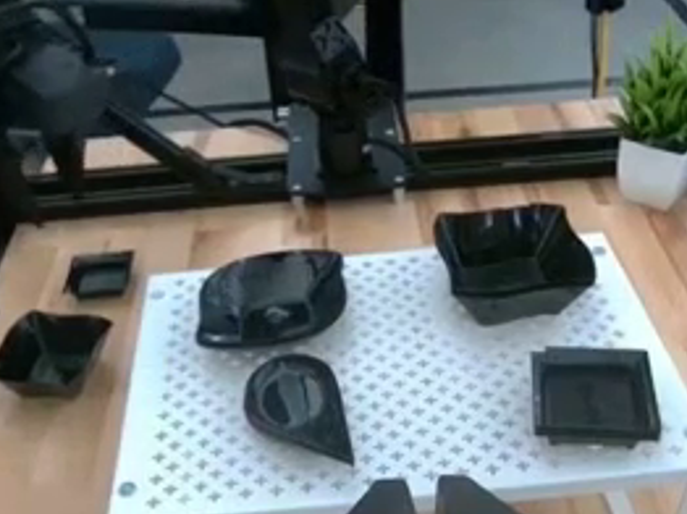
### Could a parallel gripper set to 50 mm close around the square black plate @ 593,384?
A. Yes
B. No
B

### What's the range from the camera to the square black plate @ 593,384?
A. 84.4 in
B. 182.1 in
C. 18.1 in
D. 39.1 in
C

